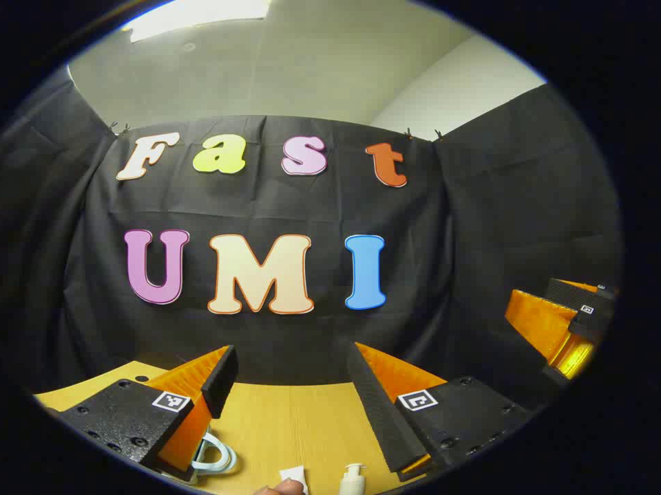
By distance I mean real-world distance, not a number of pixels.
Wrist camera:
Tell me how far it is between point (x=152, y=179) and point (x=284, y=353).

914 mm

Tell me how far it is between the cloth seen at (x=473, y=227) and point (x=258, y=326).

1074 mm

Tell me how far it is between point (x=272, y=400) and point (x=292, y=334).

266 mm

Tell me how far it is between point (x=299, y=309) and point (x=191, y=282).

377 mm

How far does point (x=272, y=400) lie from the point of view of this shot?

490 mm

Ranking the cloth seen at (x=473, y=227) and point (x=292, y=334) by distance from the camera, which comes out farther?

the cloth seen at (x=473, y=227)

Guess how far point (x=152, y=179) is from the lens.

621 mm

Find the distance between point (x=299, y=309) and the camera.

684 mm

